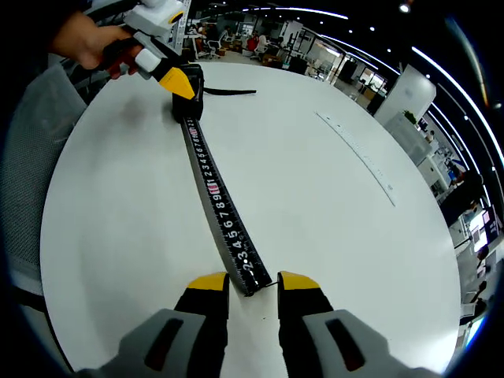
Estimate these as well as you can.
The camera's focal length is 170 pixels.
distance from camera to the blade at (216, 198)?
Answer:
Looks like 15.4 cm.
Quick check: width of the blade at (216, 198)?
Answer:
2.7 cm wide.
